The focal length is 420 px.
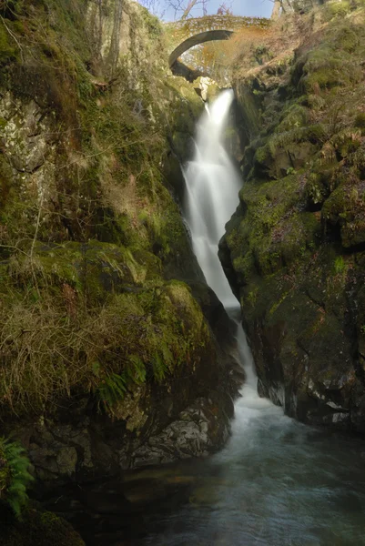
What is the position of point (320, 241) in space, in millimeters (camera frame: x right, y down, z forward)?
(3329, -756, 10148)

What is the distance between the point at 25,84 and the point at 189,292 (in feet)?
18.5

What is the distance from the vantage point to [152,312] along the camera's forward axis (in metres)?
7.97

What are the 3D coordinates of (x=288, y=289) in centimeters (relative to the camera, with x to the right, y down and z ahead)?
(256, 41, 1015)

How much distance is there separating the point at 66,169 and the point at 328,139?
7306mm

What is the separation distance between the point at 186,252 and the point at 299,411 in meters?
6.48

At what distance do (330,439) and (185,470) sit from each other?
2.89m

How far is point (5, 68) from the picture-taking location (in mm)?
8688

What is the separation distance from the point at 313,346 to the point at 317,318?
0.68 m

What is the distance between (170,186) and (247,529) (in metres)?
13.0

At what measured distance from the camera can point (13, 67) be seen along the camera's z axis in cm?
875

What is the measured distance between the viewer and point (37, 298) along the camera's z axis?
21.2 ft

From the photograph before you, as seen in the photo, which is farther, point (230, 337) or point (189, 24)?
point (189, 24)

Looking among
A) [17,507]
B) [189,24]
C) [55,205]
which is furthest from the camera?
[189,24]

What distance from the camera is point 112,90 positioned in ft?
44.3

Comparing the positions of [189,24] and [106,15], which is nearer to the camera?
[106,15]

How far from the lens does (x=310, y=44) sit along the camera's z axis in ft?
58.0

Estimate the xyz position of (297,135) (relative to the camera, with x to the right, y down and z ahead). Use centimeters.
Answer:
(344, -414, 1266)

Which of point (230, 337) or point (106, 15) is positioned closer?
point (230, 337)

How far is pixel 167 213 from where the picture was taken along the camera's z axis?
13.2 meters

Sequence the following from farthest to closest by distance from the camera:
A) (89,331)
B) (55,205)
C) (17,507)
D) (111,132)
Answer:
(111,132) > (55,205) > (89,331) > (17,507)

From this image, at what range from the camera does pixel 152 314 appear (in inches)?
312

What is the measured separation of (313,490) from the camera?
20.5 ft
